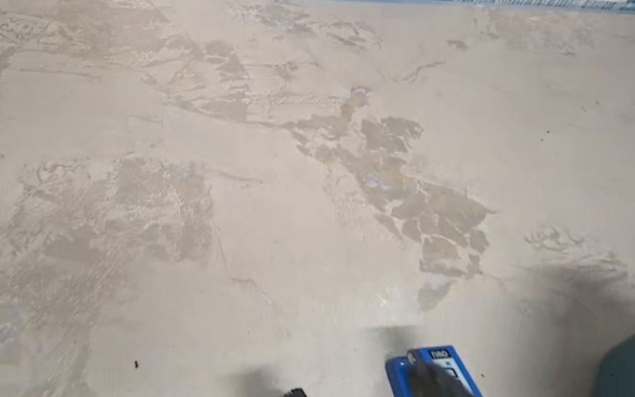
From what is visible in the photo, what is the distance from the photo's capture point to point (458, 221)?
0.425 m

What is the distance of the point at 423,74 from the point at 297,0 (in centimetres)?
15.7

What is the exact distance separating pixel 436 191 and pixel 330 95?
0.390ft

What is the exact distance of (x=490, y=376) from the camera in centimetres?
36.0

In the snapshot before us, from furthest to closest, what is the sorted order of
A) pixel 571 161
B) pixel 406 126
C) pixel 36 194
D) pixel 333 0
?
pixel 333 0 → pixel 571 161 → pixel 406 126 → pixel 36 194

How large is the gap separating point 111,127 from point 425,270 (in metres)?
0.260

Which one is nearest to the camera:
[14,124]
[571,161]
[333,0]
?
[14,124]

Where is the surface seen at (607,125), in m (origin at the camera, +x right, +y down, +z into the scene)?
(0.277, -0.075, 0.563)

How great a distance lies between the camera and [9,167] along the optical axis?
0.307 metres

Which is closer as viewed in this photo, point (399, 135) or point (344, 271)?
point (344, 271)

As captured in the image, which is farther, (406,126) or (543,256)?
(406,126)

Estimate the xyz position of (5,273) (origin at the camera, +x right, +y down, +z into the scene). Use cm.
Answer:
(-19.7, 4.7, 27.2)

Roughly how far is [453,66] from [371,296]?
0.946 feet

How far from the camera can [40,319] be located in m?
0.269

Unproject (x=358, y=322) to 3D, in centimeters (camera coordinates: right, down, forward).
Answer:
(2.1, 7.4, 34.6)

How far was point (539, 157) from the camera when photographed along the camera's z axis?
0.501 meters

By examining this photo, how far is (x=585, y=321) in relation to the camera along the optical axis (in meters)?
0.412

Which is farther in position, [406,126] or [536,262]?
[406,126]

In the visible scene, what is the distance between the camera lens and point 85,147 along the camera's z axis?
0.339 m

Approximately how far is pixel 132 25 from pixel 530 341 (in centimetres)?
40.2

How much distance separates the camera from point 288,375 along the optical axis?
1.018 ft

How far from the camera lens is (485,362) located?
1.193 ft

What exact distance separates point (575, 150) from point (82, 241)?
45.4cm
